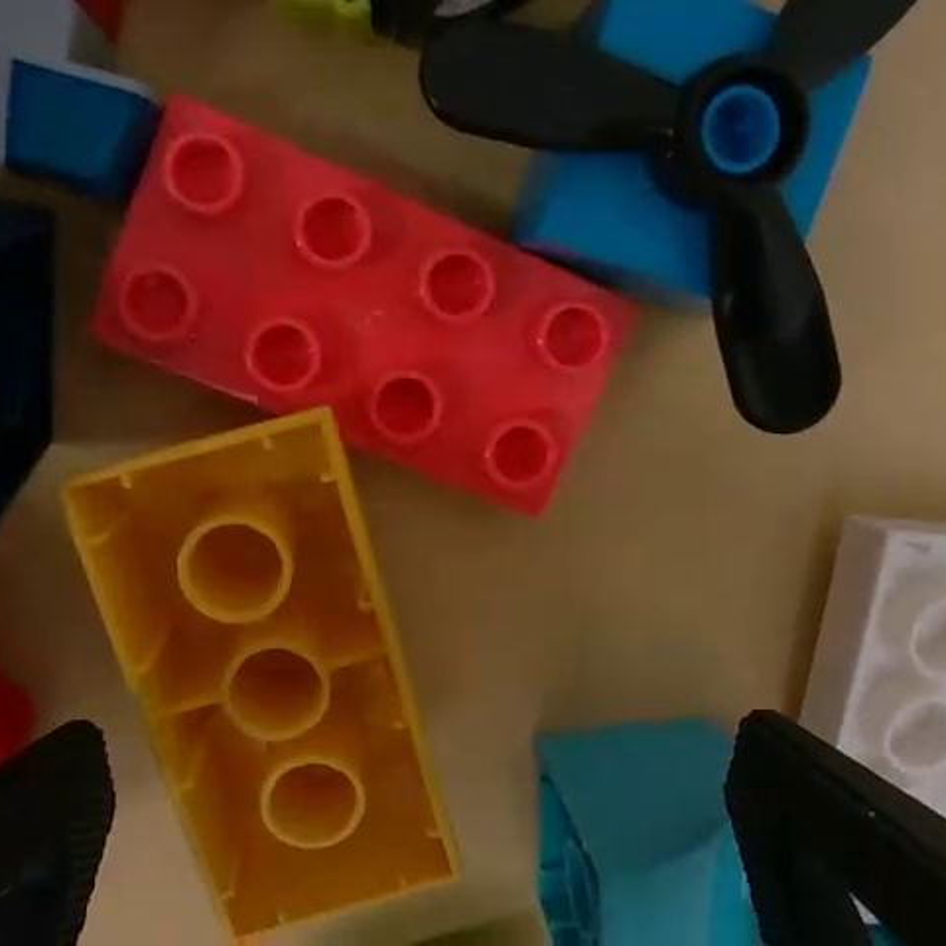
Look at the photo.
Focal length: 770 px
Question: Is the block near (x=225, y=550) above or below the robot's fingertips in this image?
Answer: above

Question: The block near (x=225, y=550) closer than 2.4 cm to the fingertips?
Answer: no

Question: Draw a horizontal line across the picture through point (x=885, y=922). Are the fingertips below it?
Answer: no

